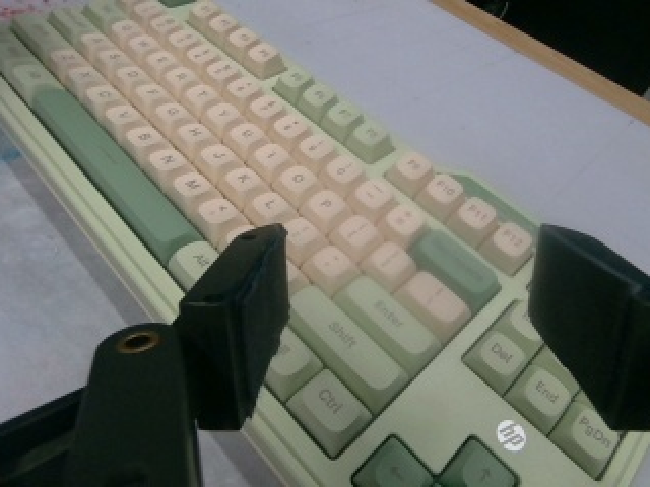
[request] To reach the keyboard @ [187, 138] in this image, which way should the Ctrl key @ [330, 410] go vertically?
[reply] up
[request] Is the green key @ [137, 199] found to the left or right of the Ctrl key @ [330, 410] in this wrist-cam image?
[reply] left
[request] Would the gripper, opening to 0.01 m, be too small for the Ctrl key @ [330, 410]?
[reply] yes
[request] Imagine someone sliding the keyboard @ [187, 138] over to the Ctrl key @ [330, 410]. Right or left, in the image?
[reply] right
